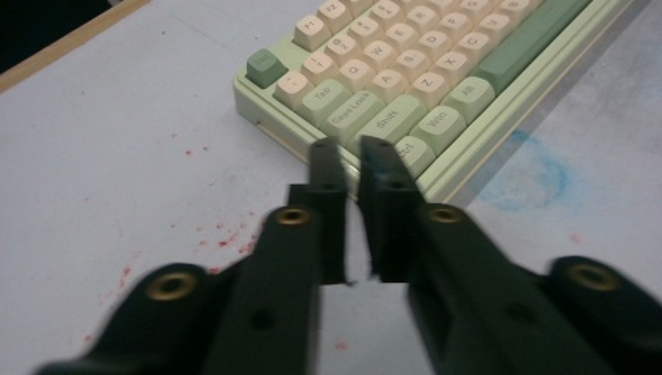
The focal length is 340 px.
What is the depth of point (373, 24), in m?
0.197
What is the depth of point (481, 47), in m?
0.175
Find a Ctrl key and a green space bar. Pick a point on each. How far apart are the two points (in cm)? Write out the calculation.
Ctrl key: pixel (266, 67), depth ≈ 19.1 cm
Green space bar: pixel (544, 25), depth ≈ 17.6 cm
Offset in the image plane ≈ 14.9 cm
Depth offset = 19.1 − 17.6 = 1.5 cm
Distance = √(offset in the image plane² + depth offset²) = √(14.9² + 1.5²) = 15.0 cm
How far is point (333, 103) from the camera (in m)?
0.175
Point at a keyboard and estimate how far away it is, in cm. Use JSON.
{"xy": [419, 74], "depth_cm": 17.8}
